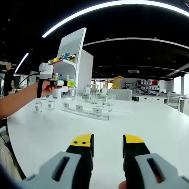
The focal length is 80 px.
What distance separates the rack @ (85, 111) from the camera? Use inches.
17.6

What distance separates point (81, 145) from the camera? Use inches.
3.1

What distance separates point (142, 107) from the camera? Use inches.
25.8

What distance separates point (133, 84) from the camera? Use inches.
203.8

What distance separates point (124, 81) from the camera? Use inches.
216.6

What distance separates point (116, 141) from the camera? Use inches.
8.2

